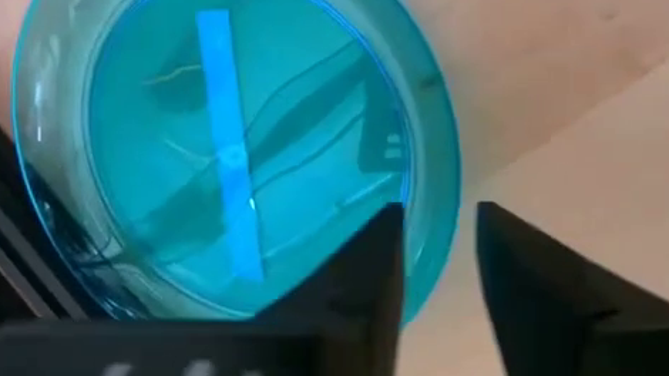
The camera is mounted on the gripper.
With respect to the fingers, the translucent blue plate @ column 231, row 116 is located on the left.
Along where the gripper points, the separation between its tips and the translucent blue plate is 4 cm.
